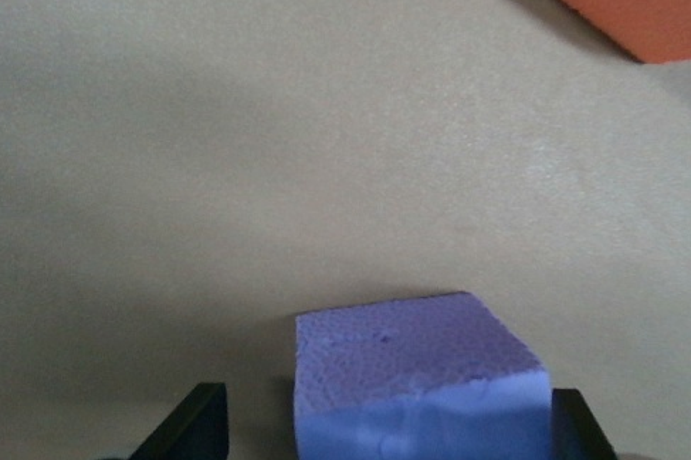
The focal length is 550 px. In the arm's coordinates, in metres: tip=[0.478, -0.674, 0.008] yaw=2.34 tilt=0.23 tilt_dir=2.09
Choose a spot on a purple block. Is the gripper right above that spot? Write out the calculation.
Purple block: pixel (413, 409)
Going straight down, the gripper lands at: (389, 415)
Offset right in the image ≈ -0.001 m
Offset up in the image ≈ 0.025 m
Image right, in the arm's axes = (cos(yaw), sin(yaw)) = (cos(2.34), sin(2.34)) = (-0.696, 0.718)
Image up, in the arm's axes = (-sin(yaw), cos(yaw)) = (-0.718, -0.696)
Move = offset right × image right + offset up × image up = -0.001 × (-0.696, 0.718) + 0.025 × (-0.718, -0.696) = (-0.017, -0.018) m
Goal = tip + move = (0.478, -0.674) + (-0.017, -0.018) = (0.461, -0.692) m
Length of the move = √((-0.017)² + (-0.018)²) = 0.025 m
Lined up (within 0.02 m)? 0.025 ≥ 0.02, so no
